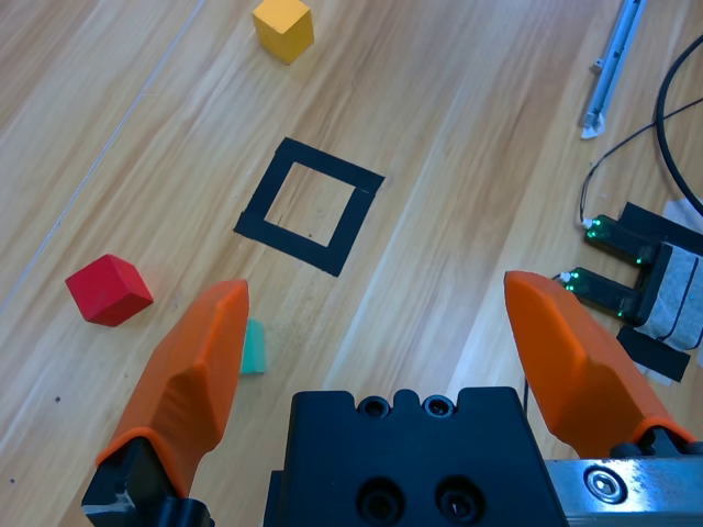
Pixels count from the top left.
> Could you work out the distance between the red cube located at <108, 290> and the yellow cube located at <283, 29>?
[A] 8 cm
[B] 27 cm
[C] 14 cm
[B]
> Please report the distance between the lens and the dark tape square located at <310, 204>.
[A] 73 cm
[B] 20 cm
[C] 39 cm
[D] 11 cm
[C]
> distance camera the yellow cube located at <283, 29>
[A] 83 cm
[B] 39 cm
[B]
> Depth to the point at <143, 350>, please.
[A] 36 cm
[B] 18 cm
[C] 4 cm
[D] 9 cm
[A]
> Please report the distance between the lens and the red cube located at <108, 290>.
[A] 33 cm
[B] 67 cm
[A]
> Tell me how far into the scene the point at <34, 399> sits, measured from the camera.
[A] 35 cm
[B] 61 cm
[A]
